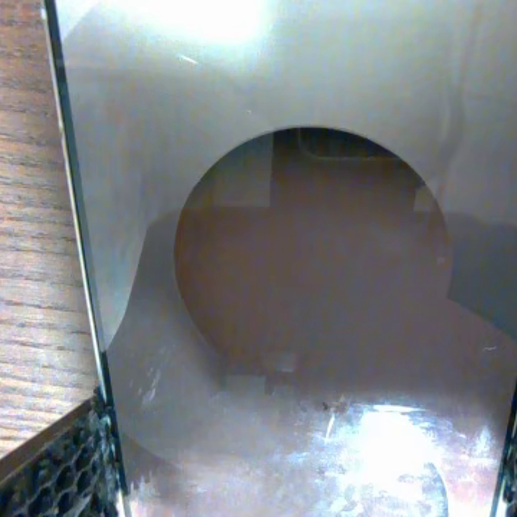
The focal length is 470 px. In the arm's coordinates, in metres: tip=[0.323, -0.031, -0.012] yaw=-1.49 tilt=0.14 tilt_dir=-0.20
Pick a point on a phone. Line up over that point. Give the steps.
Phone: pixel (319, 144)
Where the gripper would land: (320, 423)
Gap right in the picture ≈ -0.001 m
Gap up in the picture ≈ 0.055 m
Picture right, in the arm's axes = (cos(yaw), sin(yaw)) = (cos(-1.49), sin(-1.49)) = (0.081, -0.997)
Picture up, in the arm's axes = (-sin(yaw), cos(yaw)) = (0.997, 0.081)
Move = gap right · picture right + gap up · picture up = -0.001 · (0.081, -0.997) + 0.055 · (0.997, 0.081) = (0.055, 0.005) m
Target = tip + move = (0.323, -0.031) + (0.055, 0.005) = (0.378, -0.026) m
Length of the move = √(0.055² + 0.005²) = 0.055 m
Already lined up (within 0.02 m)? 0.055 ≥ 0.02, so no
